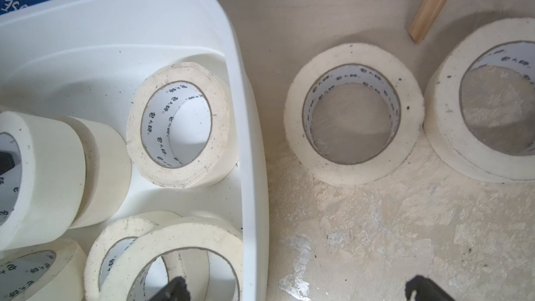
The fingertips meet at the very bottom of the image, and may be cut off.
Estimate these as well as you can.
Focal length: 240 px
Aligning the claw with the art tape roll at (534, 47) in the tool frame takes 17 centimeters right and 8 centimeters up.
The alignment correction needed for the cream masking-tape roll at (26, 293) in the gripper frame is 24 centimeters left and 10 centimeters down.
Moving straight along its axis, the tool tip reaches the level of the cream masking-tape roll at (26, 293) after 7 centimeters.
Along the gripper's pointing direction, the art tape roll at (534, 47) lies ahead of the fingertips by 13 centimeters.
